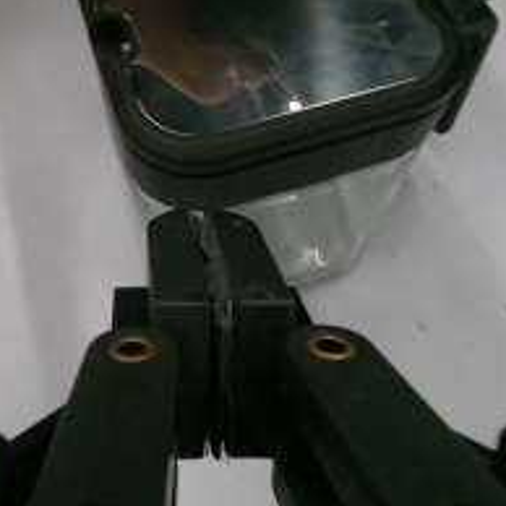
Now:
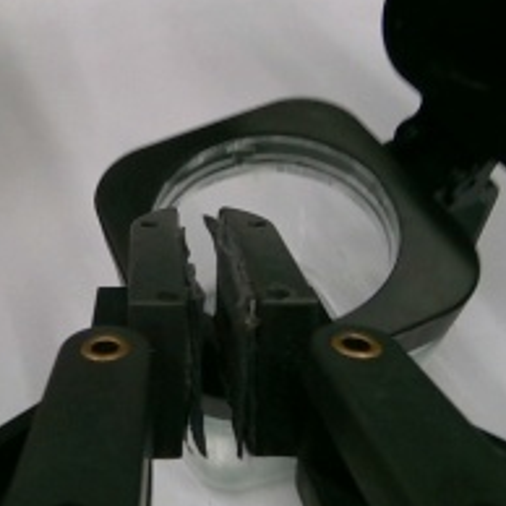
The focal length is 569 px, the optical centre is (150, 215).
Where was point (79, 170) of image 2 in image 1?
hidden
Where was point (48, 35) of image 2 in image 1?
out of view
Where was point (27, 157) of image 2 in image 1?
out of view
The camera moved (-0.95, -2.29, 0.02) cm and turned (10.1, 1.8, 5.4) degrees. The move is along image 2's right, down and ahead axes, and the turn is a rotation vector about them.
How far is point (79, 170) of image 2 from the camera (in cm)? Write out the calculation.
Match in image 1: hidden, so can't triangulate
Depth by eye ≈ 26.5 cm
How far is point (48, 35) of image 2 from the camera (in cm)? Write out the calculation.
Match in image 1: out of view, so can't triangulate
Depth by eye ≈ 33.7 cm
